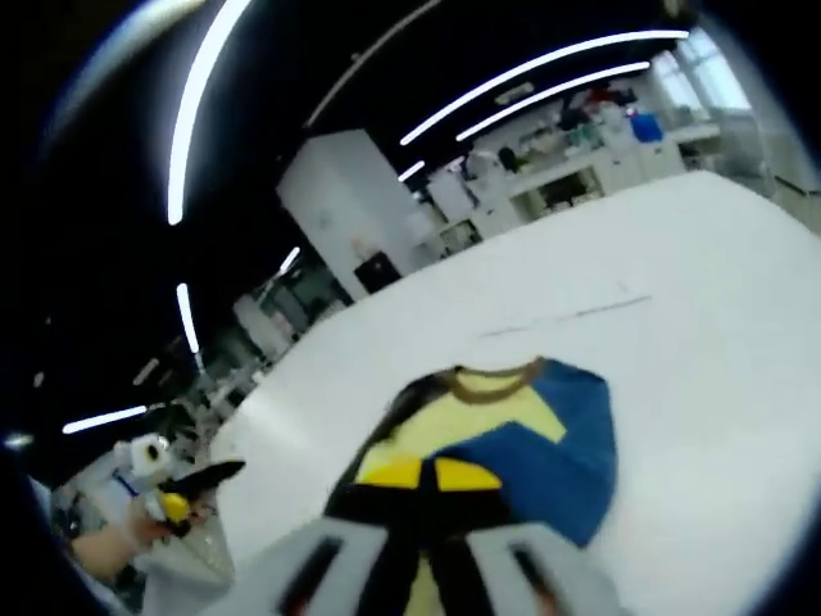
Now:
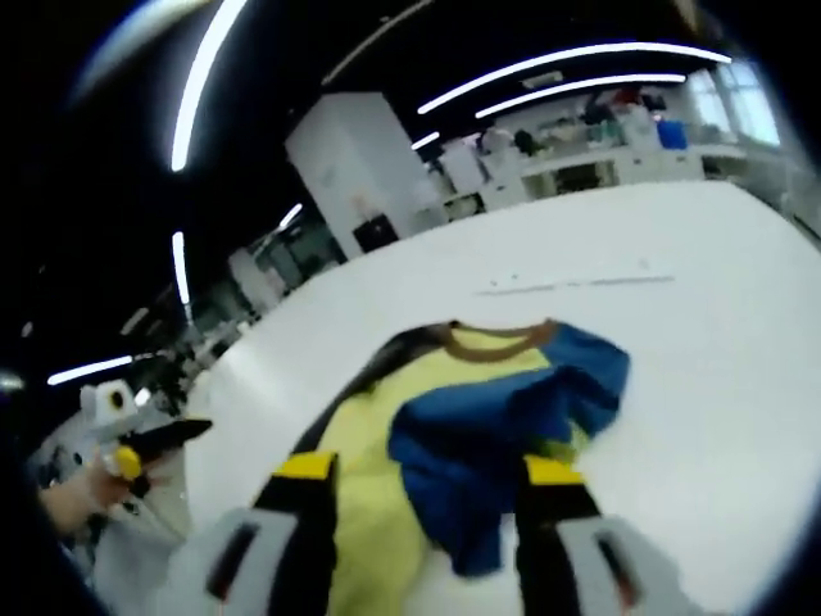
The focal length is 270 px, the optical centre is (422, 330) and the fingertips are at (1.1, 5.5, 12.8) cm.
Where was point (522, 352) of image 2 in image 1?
[518, 389]
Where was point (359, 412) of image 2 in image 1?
[387, 456]
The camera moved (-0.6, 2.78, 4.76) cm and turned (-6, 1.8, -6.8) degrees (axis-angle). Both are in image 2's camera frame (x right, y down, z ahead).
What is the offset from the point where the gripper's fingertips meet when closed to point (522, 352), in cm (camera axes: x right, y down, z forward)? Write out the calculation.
Match in image 1: (518, 389)
Lens distortion: small
Corrected for the turn = (518, 389) rotated by (6, -1.8, 6.8) degrees = (501, 370)
Disparity in x = 501 − 522 = -21 px
Pixels from centre = 501 − 422 = 79 px
Depth = (focal length × move right − pixels from centre × move ahead) ÷ disparity = (270 × (-0.6) − 79 × 4.76) ÷ (-21) = (-162 − 376.04) ÷ (-21) = -538.04 ÷ (-21) = 25.6 cm
Right of the camera ≈ 10.0 cm
Down from the camera ≈ 2.2 cm
From the fingertips = (right, down, depth) − fingertips = (10.0, 2.2, 25.6) − (1.1, 5.5, 12.8) = (8.9, -3.3, 12.8) cm
Between the fingers? no
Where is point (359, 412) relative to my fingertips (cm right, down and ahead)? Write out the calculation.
Match in image 1: (387, 456)
Lens distortion: small
Corrected for the turn = (387, 456) rotated by (6, -1.8, 6.8) degrees = (367, 418)
Disparity in x = 367 − 359 = 8 px, too small to triangulate
Estimated depth ≈ 26.4 cm
Right of the camera ≈ -6.5 cm
Down from the camera ≈ 8.5 cm
From the fingertips = (right, down, depth) − fingertips = (-6.5, 8.5, 26.4) − (1.1, 5.5, 12.8) = (-7.6, 3.0, 13.6) cm
Between the fingers? no
